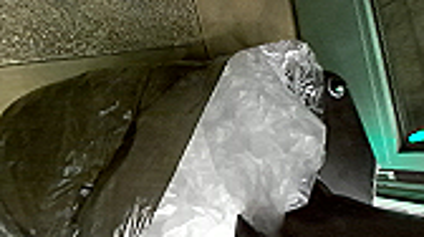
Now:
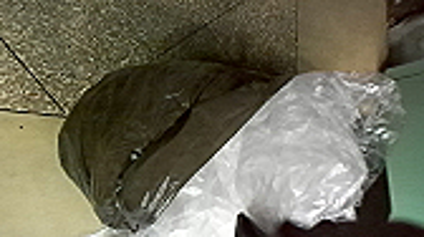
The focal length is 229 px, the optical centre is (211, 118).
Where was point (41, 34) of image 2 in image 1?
out of view
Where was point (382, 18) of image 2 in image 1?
out of view
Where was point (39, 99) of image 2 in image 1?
out of view
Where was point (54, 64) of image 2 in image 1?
out of view
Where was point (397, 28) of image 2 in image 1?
out of view
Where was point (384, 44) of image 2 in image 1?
out of view
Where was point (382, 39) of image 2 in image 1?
out of view
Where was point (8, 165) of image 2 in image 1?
out of view
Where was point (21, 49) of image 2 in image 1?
out of view
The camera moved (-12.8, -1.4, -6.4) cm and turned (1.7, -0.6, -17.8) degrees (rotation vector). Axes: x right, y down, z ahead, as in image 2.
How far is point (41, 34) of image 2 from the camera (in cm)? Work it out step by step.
Same point in image 1: out of view, so can't triangulate
Estimated depth ≈ 66.4 cm
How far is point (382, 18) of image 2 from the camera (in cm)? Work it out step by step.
Same point in image 1: out of view, so can't triangulate
Estimated depth ≈ 114.3 cm
